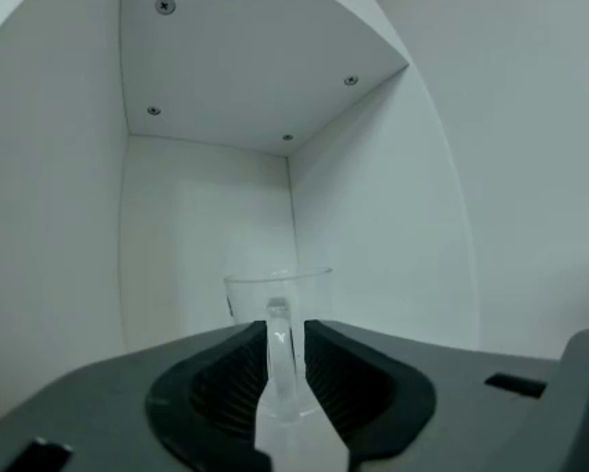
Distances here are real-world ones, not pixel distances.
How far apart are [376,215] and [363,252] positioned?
0.046 m

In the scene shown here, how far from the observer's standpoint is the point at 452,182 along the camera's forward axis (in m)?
0.159

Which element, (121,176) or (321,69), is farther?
(121,176)

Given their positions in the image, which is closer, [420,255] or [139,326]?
[420,255]

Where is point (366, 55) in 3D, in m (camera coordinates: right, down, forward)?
(0.074, -0.177, 0.158)

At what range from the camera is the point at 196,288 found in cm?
25.5

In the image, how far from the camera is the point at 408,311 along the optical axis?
7.70 inches

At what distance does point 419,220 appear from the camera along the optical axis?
0.609ft

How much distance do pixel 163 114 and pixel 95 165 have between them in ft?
0.429

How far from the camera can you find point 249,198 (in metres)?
0.312

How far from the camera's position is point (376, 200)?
223 millimetres

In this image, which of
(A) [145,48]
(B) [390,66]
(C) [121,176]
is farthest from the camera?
(C) [121,176]

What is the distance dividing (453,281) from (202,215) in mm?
298

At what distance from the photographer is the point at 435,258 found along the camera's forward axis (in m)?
0.174

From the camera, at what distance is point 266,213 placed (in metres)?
0.325

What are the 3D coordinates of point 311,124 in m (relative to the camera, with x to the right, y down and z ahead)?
(0.026, -0.159, 0.272)

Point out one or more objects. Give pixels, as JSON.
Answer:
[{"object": "cup", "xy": [281, 291]}]

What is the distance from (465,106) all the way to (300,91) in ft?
0.568
